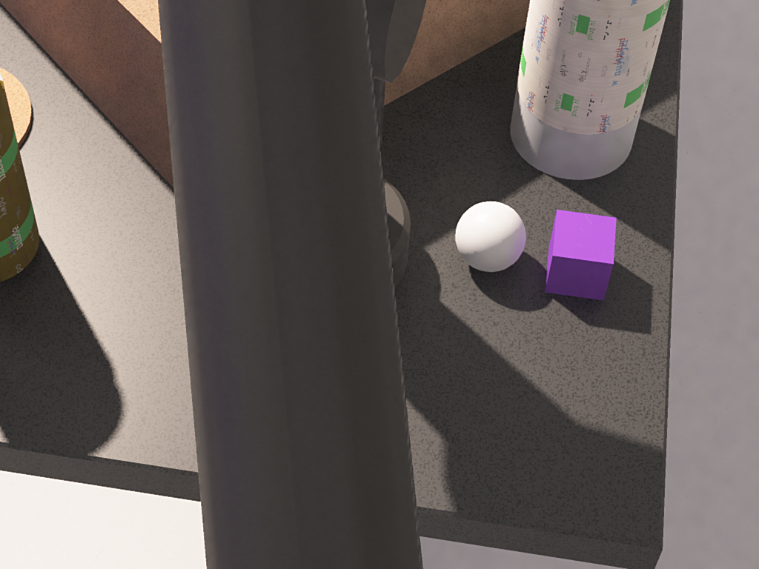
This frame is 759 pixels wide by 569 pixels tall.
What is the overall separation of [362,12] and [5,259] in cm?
47.6

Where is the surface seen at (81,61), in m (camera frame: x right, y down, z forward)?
(-0.181, -0.136, 0.874)

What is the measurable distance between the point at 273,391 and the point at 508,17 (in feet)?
2.091

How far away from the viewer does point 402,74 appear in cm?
89.3

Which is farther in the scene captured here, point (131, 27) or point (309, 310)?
point (131, 27)

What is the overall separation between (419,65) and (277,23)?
0.563 metres

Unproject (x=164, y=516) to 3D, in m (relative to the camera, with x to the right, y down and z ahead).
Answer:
(-0.226, 0.243, 1.507)

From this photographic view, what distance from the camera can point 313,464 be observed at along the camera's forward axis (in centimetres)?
33.2

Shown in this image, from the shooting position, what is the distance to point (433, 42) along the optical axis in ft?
2.927

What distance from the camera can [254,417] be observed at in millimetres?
335

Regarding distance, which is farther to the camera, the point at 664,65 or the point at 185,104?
the point at 664,65

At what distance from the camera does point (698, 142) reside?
1.863 m

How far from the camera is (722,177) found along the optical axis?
182.8cm

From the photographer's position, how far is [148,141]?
849 mm

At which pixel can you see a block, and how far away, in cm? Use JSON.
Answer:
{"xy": [580, 255], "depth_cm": 79.2}

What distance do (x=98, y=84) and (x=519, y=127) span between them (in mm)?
255

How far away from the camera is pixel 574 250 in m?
0.794

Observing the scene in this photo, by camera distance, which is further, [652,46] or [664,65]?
[664,65]
